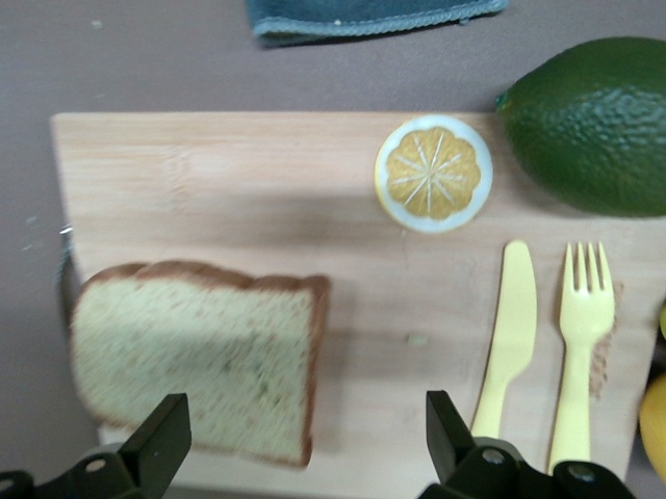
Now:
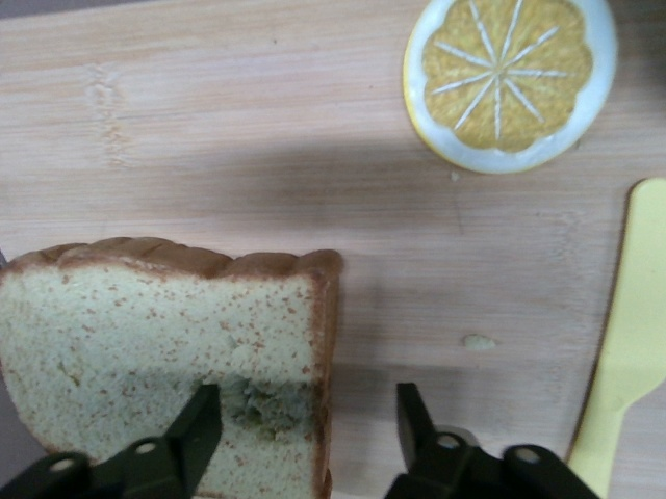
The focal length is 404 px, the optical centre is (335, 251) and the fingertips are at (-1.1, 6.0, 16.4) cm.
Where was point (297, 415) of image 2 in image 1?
[294, 387]
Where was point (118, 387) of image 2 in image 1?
[164, 367]
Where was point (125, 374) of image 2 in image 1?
[172, 357]
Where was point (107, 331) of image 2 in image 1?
[163, 325]
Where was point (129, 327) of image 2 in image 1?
[180, 323]
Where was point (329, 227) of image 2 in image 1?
[322, 260]
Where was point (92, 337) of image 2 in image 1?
[150, 329]
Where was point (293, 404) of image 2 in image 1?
[292, 379]
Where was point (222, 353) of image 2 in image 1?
[245, 343]
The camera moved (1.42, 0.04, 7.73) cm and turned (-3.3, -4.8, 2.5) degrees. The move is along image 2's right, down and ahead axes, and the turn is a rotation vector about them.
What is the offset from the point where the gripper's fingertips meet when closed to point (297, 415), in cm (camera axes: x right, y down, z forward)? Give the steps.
Same point in image 1: (294, 387)
Lens distortion: small
Without the rotation = (294, 387) rotated by (3.3, 4.8, -2.5) degrees = (334, 362)
Shift in y = 362 - 415 = -53 px
Pixels from centre = 362 - 251 = 111 px
Depth = (focal length * move down - pixels from centre * move ahead) / shift = (404 * 0.04 - 111 * 7.73) / (-53) = (16.16 - 858.03) / (-53) = -841.87 / (-53) = 15.9 cm
Right of the camera = (x - centre x) * depth / focal length = (297 - 335) * 15.9 / 404 = -1.5 cm
Down from the camera = (y - centre y) * depth / focal length = (415 - 251) * 15.9 / 404 = 6.5 cm
From the fingertips = (right, down, depth) - fingertips = (-1.5, 6.5, 15.9) - (-1.1, 6.0, 16.4) = (-0.4, 0.5, -0.5) cm
Between the fingers? yes
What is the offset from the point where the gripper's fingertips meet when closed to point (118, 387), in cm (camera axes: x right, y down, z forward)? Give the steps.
Same point in image 1: (164, 367)
Lens distortion: small
Without the rotation = (164, 367) rotated by (3.3, 4.8, -2.5) degrees = (209, 345)
Shift in x = 209 - 118 = 91 px
Pixels from centre = 209 - 335 = -126 px
Depth = (focal length * move right - pixels from centre * move ahead) / shift = (404 * 1.42 - (-126) * 7.73) / 91 = (573.68 - (-973.98)) / 91 = 1547.66 / 91 = 17.0 cm
Right of the camera = (x - centre x) * depth / focal length = (118 - 335) * 17.0 / 404 = -9.1 cm
Down from the camera = (y - centre y) * depth / focal length = (387 - 251) * 17.0 / 404 = 5.7 cm
From the fingertips = (right, down, depth) - fingertips = (-9.1, 5.7, 17.0) - (-1.1, 6.0, 16.4) = (-8.0, -0.3, 0.6) cm
Between the fingers? no
